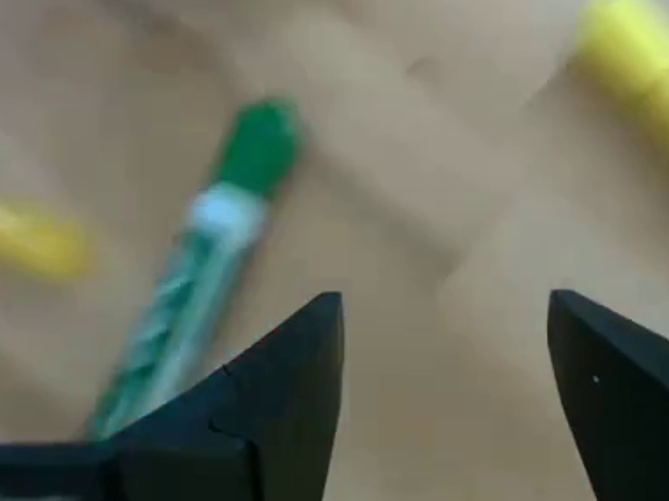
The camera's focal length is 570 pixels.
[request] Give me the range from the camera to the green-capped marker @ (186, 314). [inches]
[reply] 5.7 inches
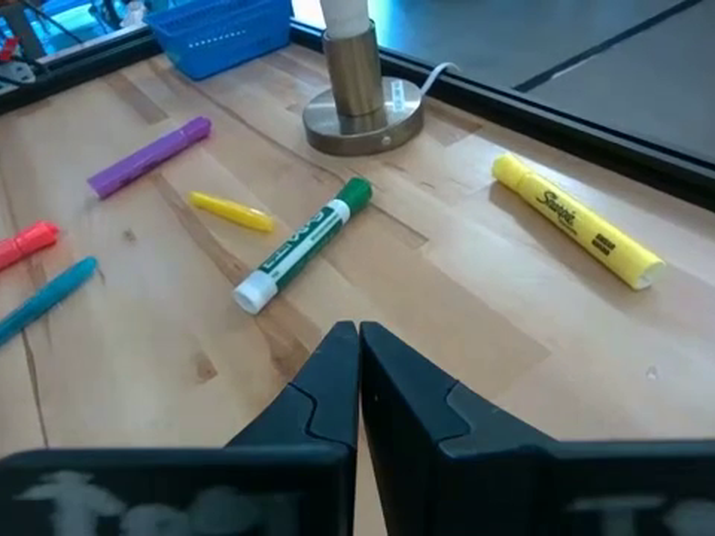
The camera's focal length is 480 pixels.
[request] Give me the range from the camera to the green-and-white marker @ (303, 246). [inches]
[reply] 11.3 inches
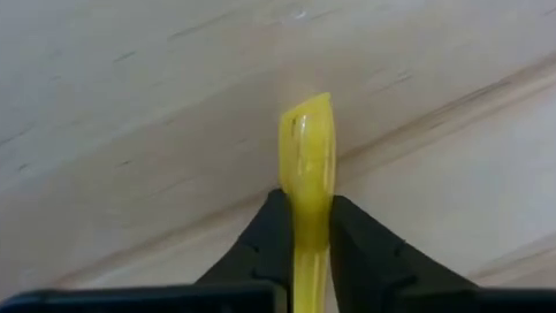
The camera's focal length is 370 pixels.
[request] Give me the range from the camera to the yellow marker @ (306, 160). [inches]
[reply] 3.7 inches
